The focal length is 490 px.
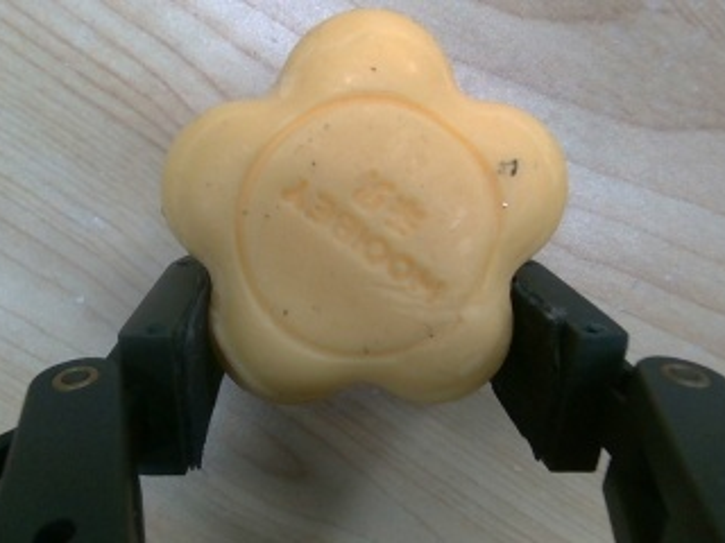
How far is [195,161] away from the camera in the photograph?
0.069m

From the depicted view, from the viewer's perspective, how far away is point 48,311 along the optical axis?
4.21 inches

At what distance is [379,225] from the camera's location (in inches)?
2.60

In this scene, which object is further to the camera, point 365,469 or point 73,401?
point 365,469

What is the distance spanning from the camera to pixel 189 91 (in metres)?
0.102

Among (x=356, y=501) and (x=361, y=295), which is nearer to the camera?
(x=361, y=295)

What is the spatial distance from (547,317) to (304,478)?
0.247 ft

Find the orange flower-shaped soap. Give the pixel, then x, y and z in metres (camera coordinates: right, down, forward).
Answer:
(365, 209), at (0.000, -0.008, 0.066)

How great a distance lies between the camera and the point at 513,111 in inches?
2.91

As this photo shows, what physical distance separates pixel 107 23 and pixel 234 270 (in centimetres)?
6.9

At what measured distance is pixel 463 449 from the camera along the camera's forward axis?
0.401 feet

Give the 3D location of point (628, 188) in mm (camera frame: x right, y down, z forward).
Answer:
(59, -18, 115)

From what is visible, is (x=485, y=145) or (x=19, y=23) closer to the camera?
(x=485, y=145)

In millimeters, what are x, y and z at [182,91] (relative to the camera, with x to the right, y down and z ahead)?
(-38, -38, 102)

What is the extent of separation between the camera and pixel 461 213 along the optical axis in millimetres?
67

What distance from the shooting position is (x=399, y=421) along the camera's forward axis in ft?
0.392

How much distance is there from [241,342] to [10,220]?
0.235 feet

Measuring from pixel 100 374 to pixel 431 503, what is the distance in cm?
9.1
